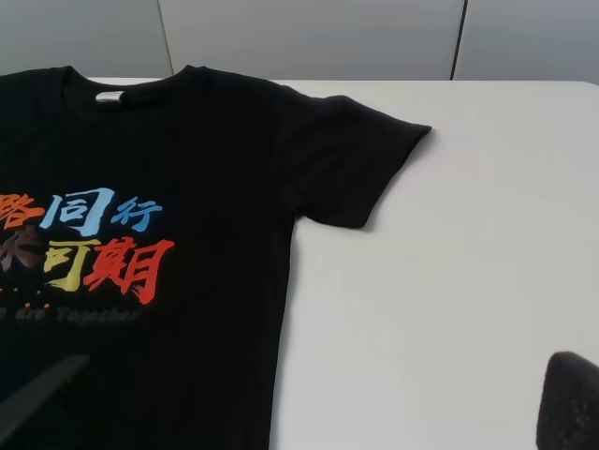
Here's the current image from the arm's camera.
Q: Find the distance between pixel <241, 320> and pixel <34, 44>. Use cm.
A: 51.4
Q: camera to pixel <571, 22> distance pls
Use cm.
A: 69.2
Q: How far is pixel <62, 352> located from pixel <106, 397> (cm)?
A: 5.6
